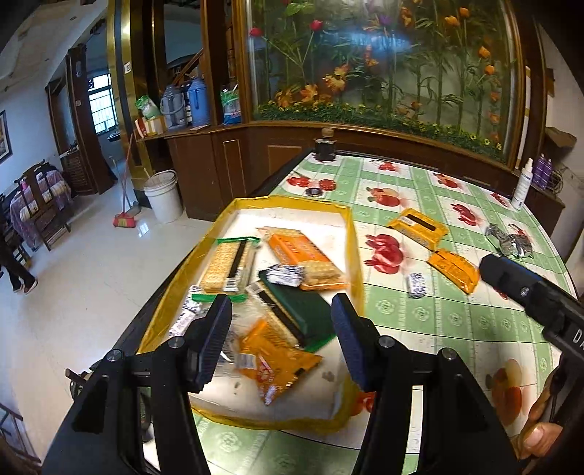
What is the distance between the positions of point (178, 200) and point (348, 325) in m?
1.96

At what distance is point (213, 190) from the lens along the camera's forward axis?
1.54m

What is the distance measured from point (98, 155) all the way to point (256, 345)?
383.8cm

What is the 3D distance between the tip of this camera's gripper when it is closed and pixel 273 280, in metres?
0.09

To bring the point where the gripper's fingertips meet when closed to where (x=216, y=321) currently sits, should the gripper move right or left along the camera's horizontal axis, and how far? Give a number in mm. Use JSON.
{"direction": "left", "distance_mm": 28}

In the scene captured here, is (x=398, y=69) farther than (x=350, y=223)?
Yes

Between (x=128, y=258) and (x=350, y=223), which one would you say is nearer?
(x=350, y=223)

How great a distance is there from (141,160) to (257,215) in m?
2.02

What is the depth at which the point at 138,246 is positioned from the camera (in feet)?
5.14

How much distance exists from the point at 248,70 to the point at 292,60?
0.29 meters

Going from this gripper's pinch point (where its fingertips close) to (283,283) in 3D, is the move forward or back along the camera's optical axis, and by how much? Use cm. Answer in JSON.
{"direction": "forward", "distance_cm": 8.1}

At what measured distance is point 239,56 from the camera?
1042 mm

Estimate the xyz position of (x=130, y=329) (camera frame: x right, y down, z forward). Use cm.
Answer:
(-19.1, 11.3, 22.2)

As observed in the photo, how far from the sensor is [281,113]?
4.117 feet

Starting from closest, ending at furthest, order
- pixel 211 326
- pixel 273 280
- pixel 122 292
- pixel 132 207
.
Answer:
pixel 211 326
pixel 273 280
pixel 122 292
pixel 132 207

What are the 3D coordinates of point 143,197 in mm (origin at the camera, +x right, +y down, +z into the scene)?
(-1420, -441, 1982)

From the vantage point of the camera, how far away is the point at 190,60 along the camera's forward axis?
1.32m

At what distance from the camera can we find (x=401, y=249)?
31.1cm

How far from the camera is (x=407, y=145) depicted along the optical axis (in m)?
1.06

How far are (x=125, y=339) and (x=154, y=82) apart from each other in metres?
2.19

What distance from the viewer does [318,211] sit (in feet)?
1.11

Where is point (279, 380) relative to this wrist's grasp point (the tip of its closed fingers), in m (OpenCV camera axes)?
(-0.001, 0.071, 0.016)

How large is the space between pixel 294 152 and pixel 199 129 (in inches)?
25.69

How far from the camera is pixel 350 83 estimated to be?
3.321 feet

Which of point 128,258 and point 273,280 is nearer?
point 273,280

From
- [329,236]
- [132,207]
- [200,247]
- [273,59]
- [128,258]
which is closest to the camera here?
[200,247]

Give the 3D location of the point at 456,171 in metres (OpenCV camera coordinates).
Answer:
(1.054, -0.409, 1.006)
